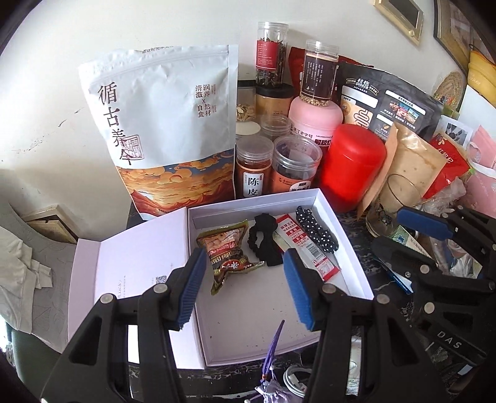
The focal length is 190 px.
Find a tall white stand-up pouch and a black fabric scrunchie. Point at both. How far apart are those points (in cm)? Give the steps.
Tall white stand-up pouch: at (164, 124), depth ~ 19.8 cm
Black fabric scrunchie: at (263, 240), depth ~ 29.1 cm
Offset in the image plane ~ 19.6 cm
Depth offset = 29.1 - 19.8 = 9.3 cm
Distance = sqrt(offset in the image plane**2 + depth offset**2) = sqrt(19.6**2 + 9.3**2) = 21.7 cm
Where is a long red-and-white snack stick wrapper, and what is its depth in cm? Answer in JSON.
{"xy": [305, 248], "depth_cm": 28.8}
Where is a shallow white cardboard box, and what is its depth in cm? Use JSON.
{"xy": [347, 248], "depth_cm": 24.5}
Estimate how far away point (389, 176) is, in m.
0.265
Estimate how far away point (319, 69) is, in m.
0.240
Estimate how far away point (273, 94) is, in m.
0.328
